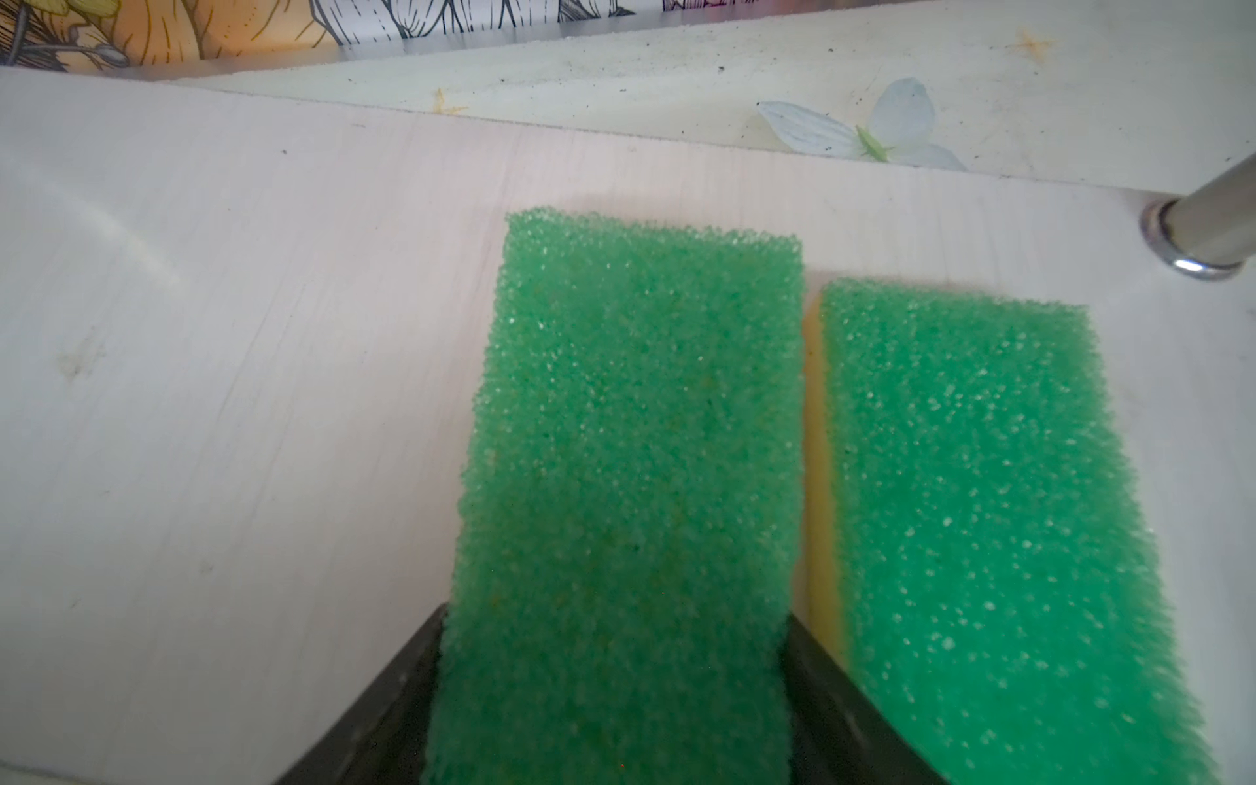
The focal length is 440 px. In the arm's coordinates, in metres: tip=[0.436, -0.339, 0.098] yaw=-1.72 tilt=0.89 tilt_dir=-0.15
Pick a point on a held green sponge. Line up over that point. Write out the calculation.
Held green sponge: at (625, 476)
Where the gripper would land: (608, 633)
Gap right in the image ~ 0.003 m
Gap up in the image ~ 0.028 m
Image right, in the arm's axes = (cos(yaw), sin(yaw)) = (cos(-1.72), sin(-1.72)) = (-0.149, -0.989)
Image up, in the arm's axes = (-sin(yaw), cos(yaw)) = (0.989, -0.149)
Move = gap right * image right + gap up * image up = 0.003 * (-0.149, -0.989) + 0.028 * (0.989, -0.149) = (0.027, -0.007) m
Goal = tip + move = (0.436, -0.339) + (0.027, -0.007) = (0.463, -0.346) m
Length of the move = sqrt(0.027**2 + (-0.007)**2) = 0.028 m
Lined up before moving (within 0.02 m)? 0.028 >= 0.02, so no
